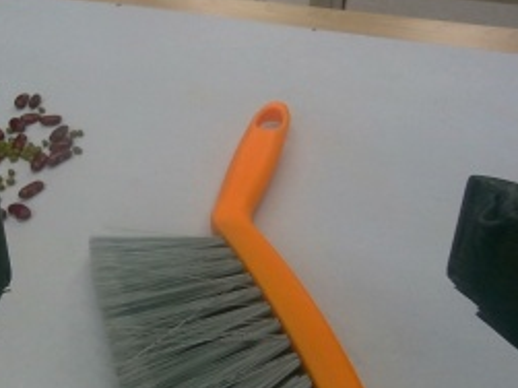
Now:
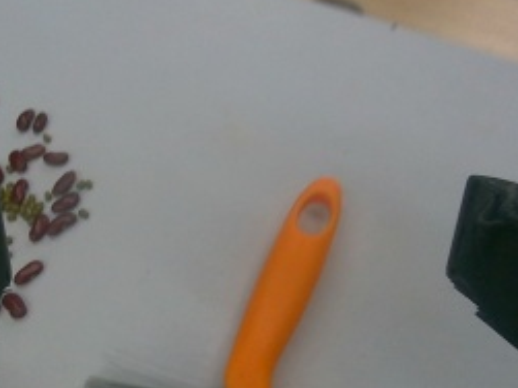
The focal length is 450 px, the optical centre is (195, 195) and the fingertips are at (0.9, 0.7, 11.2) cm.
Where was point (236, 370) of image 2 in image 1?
[221, 208]
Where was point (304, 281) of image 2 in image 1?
[268, 153]
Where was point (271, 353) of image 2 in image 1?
[249, 198]
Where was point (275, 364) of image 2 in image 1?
[256, 206]
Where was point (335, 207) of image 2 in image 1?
[285, 116]
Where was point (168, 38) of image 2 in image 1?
[139, 48]
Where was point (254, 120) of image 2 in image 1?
[214, 83]
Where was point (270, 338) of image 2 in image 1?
[247, 187]
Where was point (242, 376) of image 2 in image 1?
[227, 210]
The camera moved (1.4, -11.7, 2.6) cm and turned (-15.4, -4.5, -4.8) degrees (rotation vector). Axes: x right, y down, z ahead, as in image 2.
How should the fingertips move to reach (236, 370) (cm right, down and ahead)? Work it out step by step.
Same point in image 1: (221, 208)
Lens distortion: small
With the camera's turn undone = (221, 208) rotated by (15.4, 4.5, 4.8) degrees = (262, 88)
Shift in y = 88 − 370 = -282 px
Pixels from centre = 88 − 195 = -107 px
Depth = (focal length × move down − pixels from centre × move ahead) ÷ shift = (450 × (-11.7) − (-107) × 2.6) ÷ (-282) = (-5265 − (-278.2)) ÷ (-282) = -4986.8 ÷ (-282) = 17.7 cm
Right of the camera = (x − centre x) × depth ÷ focal length = (236 − 195) × 17.7 ÷ 450 = 1.6 cm
Down from the camera = (y − centre y) × depth ÷ focal length = (370 − 195) × 17.7 ÷ 450 = 6.9 cm
From the fingertips = (right, down, depth) − fingertips = (1.6, 6.9, 17.7) − (0.9, 0.7, 11.2) = (0.7, 6.2, 6.5) cm
Between the fingers? no
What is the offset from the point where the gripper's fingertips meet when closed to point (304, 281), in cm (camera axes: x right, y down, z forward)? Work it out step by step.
Same point in image 1: (268, 153)
Lens distortion: small
With the camera's turn undone = (268, 153) rotated by (15.4, 4.5, 4.8) degrees = (320, 31)
Shift in y = 31 − 281 = -250 px
Pixels from centre = 31 − 195 = -164 px
Depth = (focal length × move down − pixels from centre × move ahead) ÷ shift = (450 × (-11.7) − (-164) × 2.6) ÷ (-250) = (-5265 − (-426.4)) ÷ (-250) = -4838.6 ÷ (-250) = 19.4 cm
Right of the camera = (x − centre x) × depth ÷ focal length = (304 − 195) × 19.4 ÷ 450 = 4.7 cm
Down from the camera = (y − centre y) × depth ÷ focal length = (281 − 195) × 19.4 ÷ 450 = 3.7 cm
From the fingertips = (right, down, depth) − fingertips = (4.7, 3.7, 19.4) − (0.9, 0.7, 11.2) = (3.8, 3.0, 8.2) cm
Between the fingers? no
